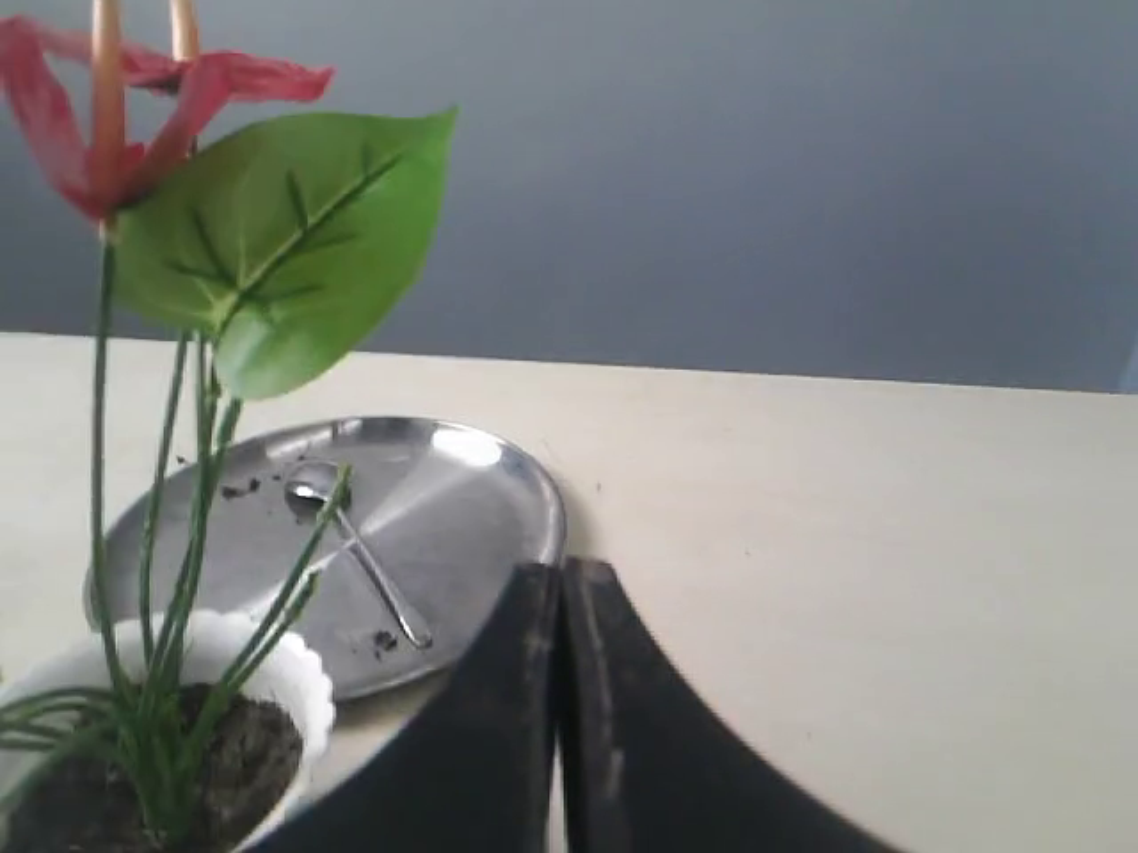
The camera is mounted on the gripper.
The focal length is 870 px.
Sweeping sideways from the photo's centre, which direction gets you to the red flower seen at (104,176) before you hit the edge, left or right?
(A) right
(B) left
B
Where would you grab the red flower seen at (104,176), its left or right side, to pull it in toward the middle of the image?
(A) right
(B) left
A
